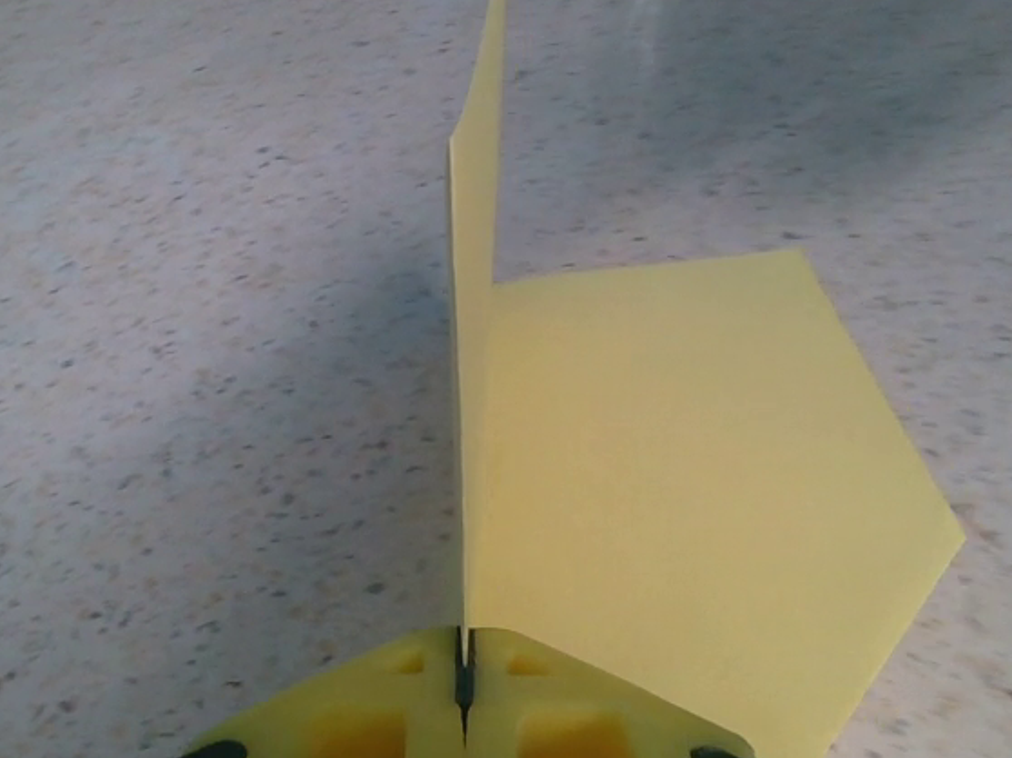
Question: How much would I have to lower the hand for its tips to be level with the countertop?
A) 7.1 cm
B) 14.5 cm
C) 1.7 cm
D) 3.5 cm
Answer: A) 7.1 cm

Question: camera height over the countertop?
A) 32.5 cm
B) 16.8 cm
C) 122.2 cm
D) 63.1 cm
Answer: B) 16.8 cm

